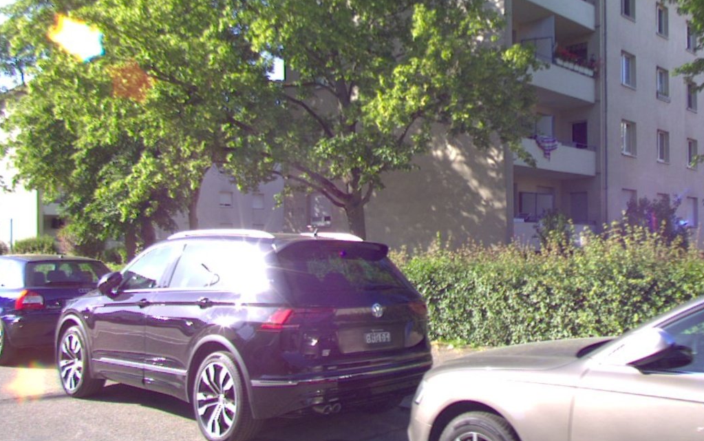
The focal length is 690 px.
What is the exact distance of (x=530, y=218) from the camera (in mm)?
23402

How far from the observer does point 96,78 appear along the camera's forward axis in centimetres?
1567

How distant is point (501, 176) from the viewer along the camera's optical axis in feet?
70.0

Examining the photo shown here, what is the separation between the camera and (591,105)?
84.2ft

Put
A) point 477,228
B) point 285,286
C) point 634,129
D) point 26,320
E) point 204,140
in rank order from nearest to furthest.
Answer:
point 285,286
point 26,320
point 204,140
point 477,228
point 634,129

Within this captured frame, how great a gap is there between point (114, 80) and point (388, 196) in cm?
1171

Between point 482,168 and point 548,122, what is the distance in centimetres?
379

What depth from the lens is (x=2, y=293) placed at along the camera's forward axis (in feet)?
30.6

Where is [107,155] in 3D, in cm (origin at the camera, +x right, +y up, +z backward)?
(-981, 257, -2964)

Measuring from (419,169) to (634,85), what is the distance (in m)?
10.7

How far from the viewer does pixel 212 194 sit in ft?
204

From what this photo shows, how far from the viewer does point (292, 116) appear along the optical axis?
1700 cm

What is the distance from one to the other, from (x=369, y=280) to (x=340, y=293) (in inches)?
15.4

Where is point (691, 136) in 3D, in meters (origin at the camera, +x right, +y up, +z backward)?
(16.37, 3.94, -31.35)

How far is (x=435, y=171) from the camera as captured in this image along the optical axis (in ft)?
77.0

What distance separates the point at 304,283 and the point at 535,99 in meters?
12.1

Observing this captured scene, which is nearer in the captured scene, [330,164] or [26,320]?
[26,320]

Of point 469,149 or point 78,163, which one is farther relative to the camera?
point 78,163

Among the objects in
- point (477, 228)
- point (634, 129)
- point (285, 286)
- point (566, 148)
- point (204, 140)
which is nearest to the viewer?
point (285, 286)

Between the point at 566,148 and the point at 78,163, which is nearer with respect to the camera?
the point at 566,148

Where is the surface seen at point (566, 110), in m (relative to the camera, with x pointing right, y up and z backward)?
(8.55, 4.25, -26.48)

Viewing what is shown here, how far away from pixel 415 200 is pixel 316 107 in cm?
465

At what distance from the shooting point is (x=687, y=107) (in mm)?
30992
